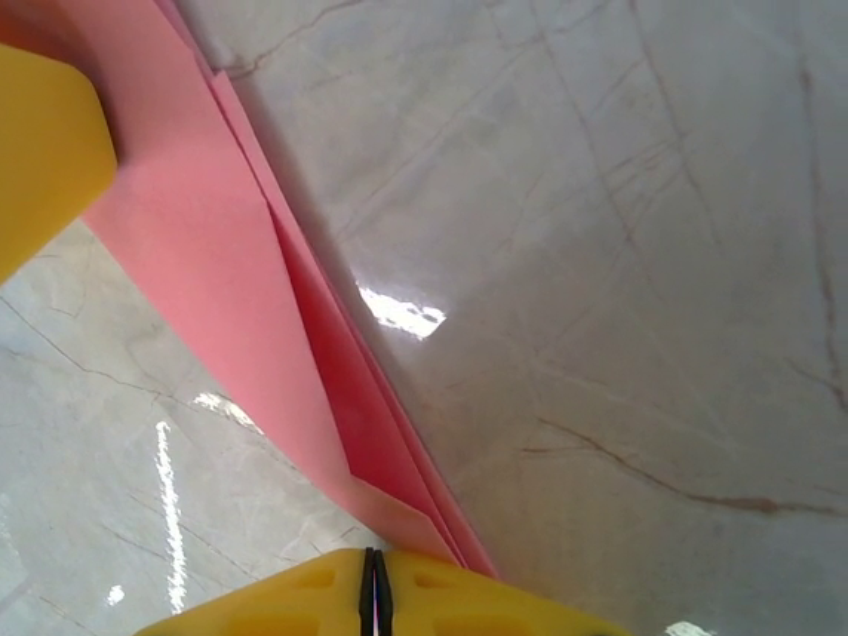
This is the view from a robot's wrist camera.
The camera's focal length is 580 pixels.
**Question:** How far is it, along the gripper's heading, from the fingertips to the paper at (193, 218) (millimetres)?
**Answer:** 13 mm

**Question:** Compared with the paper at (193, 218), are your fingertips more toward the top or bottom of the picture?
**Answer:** bottom

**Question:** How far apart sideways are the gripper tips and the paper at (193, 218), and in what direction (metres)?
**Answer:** left by 0.026 m

